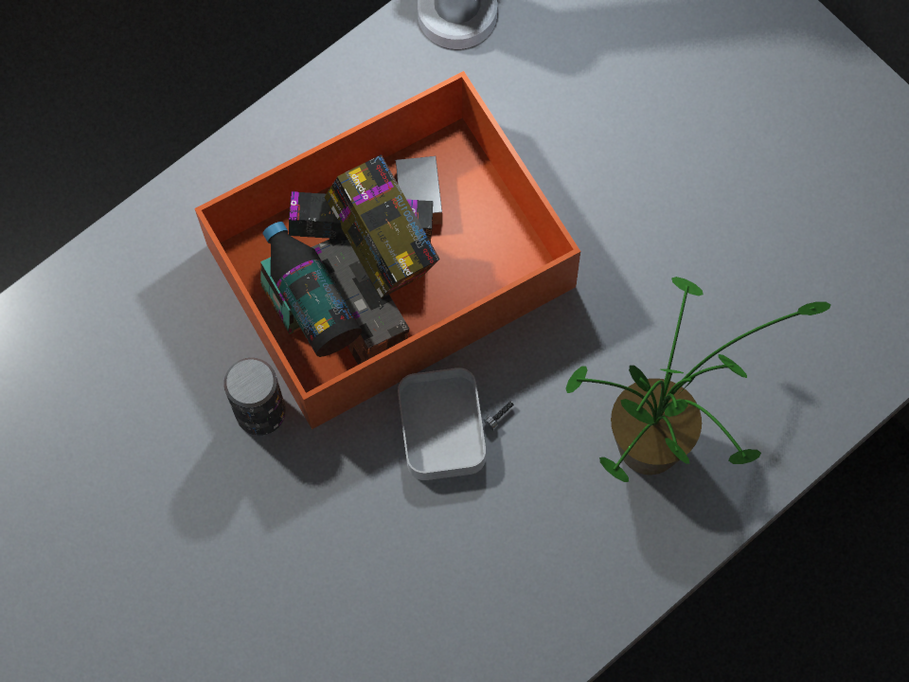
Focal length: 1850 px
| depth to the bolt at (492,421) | 2.4 meters |
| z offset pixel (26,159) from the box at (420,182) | 1.1 meters |
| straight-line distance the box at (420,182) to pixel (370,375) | 0.3 meters |
